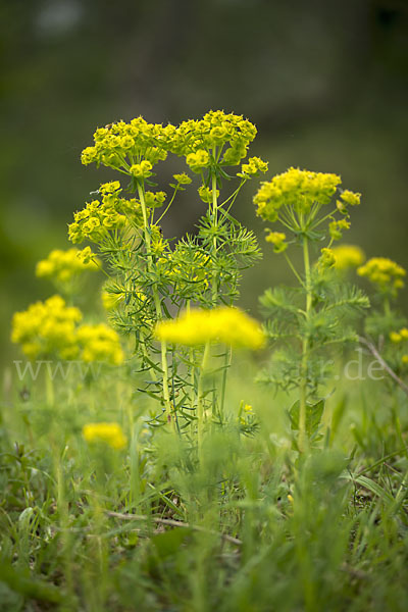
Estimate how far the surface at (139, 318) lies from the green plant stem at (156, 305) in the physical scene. 0.020 m
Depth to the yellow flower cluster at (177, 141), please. 0.513 m
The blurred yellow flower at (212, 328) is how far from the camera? 0.430 m
